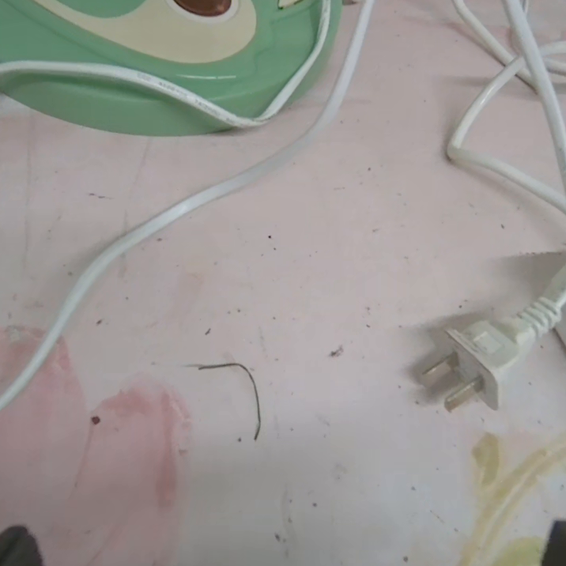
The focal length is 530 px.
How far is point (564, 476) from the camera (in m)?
0.19
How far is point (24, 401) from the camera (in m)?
0.17
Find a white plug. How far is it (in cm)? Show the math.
Location: (492, 346)
Endpoints: (449, 410), (499, 320)
Size in the image = √((499 - 449)² + (410 - 320)²) = 103 px
True size ≈ 3.7 cm
Distance from the camera = focal length × true size / size in the image = 530 × 3.7 / 103 = 19.0 cm
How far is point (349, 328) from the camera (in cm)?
20.8
